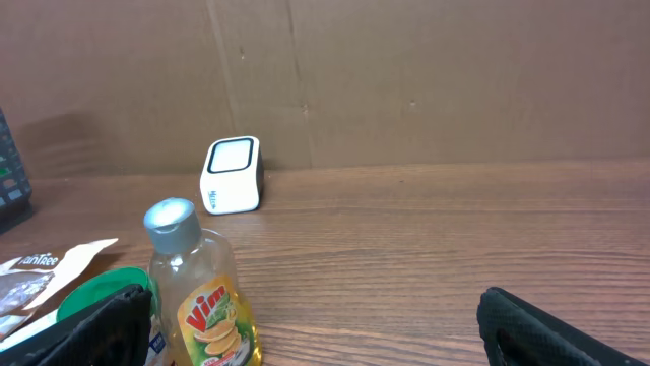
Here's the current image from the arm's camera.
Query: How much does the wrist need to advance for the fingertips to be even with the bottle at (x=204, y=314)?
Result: 96 millimeters
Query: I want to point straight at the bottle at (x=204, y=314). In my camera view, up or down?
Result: Down
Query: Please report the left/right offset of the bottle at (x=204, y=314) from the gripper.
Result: Left 82 millimeters
